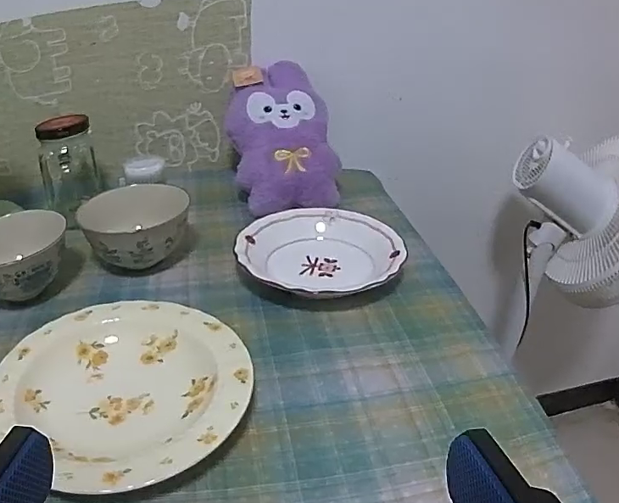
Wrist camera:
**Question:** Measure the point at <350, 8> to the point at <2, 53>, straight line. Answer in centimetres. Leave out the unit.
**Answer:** 50.8

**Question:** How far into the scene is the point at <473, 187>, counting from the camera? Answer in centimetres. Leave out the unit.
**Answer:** 88.4

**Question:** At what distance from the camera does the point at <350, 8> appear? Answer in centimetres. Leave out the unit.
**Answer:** 70.3

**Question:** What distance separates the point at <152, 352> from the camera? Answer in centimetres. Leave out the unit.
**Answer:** 41.5

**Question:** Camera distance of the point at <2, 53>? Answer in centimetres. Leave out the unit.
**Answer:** 62.4

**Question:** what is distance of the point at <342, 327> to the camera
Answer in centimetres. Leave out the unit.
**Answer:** 46.8

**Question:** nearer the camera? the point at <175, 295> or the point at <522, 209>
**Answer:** point at <175, 295>

